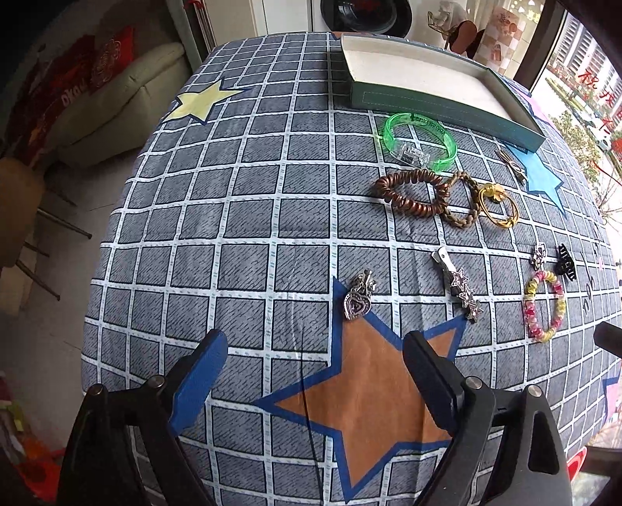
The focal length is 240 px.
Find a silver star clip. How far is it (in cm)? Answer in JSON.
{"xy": [461, 286], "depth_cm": 15.1}
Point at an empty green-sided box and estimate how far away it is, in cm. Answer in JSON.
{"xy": [439, 102], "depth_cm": 19.1}
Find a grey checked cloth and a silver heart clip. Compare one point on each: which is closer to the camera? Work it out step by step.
Grey checked cloth: pixel (253, 202), depth ~ 18.2 cm
Silver heart clip: pixel (358, 302), depth ~ 15.3 cm
Depths: 15.3 < 18.2
Closer: silver heart clip
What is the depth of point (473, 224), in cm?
17.4
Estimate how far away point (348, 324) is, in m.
0.15
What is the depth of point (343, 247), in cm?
16.8
